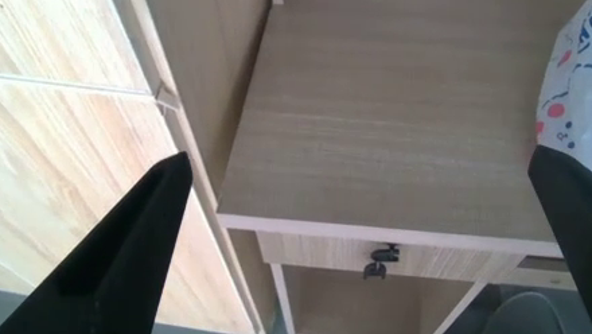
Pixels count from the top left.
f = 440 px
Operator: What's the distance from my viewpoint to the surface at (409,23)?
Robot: 59.2cm
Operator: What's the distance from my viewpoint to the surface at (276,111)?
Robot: 50.3cm
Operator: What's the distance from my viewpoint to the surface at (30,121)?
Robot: 42.9cm
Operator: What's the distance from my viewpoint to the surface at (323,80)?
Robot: 53.1cm
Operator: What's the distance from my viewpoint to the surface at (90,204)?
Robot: 55.1cm
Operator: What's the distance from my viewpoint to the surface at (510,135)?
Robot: 47.5cm
